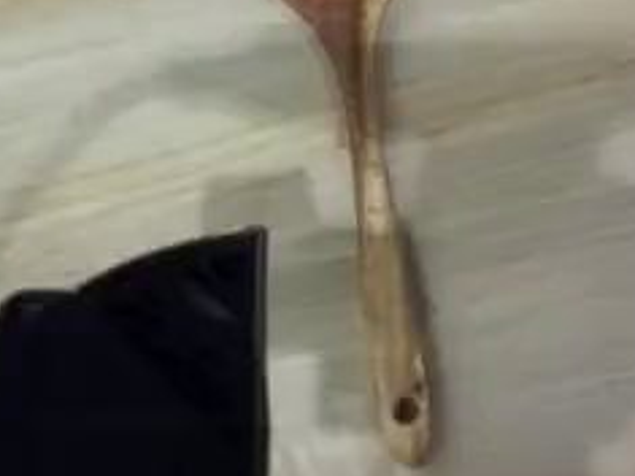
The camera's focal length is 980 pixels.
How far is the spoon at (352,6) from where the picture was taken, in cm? 34.6 centimetres
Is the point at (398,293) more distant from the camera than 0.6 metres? nope
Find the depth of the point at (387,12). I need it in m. 0.356 metres
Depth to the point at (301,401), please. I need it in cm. 36.0 centimetres
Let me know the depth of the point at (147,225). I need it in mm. 360 millimetres
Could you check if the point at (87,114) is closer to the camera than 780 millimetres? yep
